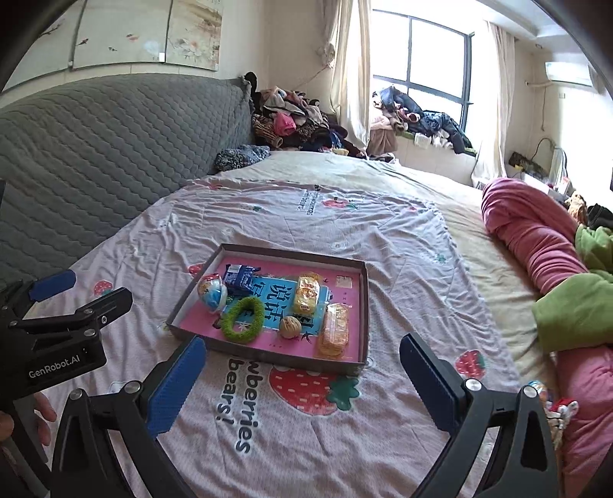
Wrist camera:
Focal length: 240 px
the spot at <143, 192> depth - 713 mm
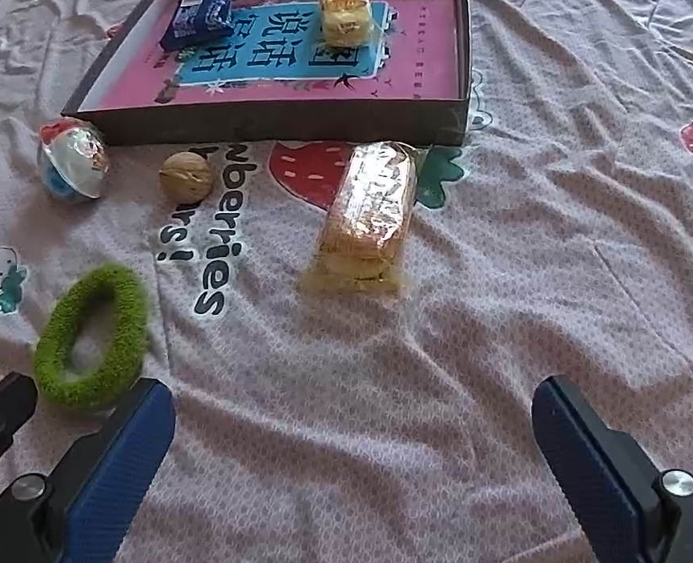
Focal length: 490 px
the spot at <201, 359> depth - 231 mm
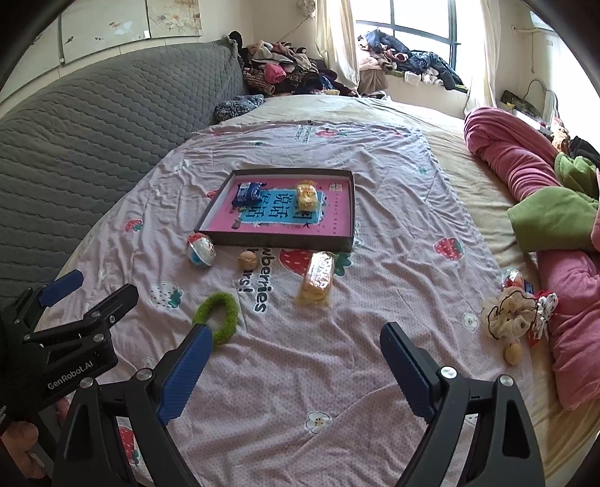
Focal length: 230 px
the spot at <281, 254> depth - 401 mm
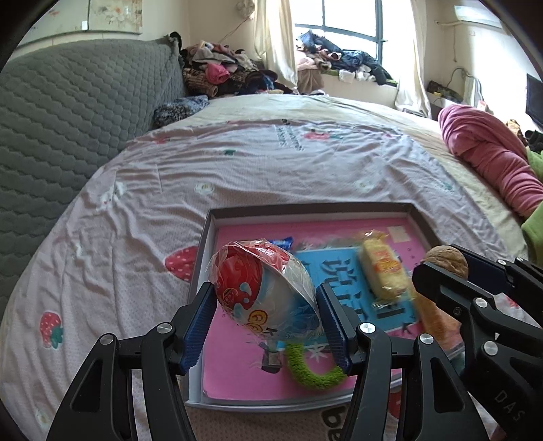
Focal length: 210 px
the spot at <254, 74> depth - 1303 mm
